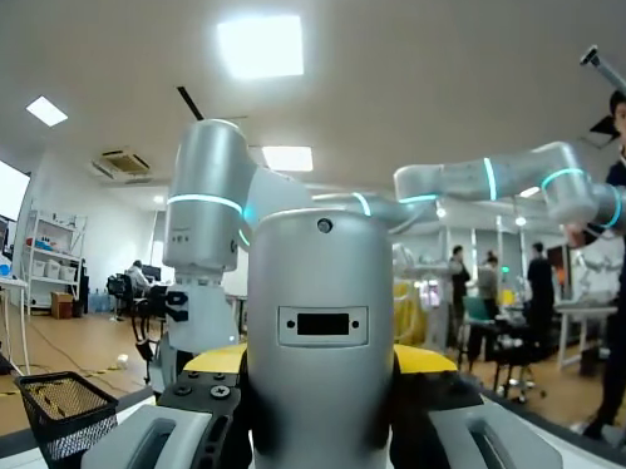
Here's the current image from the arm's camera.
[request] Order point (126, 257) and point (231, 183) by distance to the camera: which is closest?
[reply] point (231, 183)
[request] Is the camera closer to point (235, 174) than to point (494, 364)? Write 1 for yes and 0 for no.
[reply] 1
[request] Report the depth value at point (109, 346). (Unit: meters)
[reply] 2.25
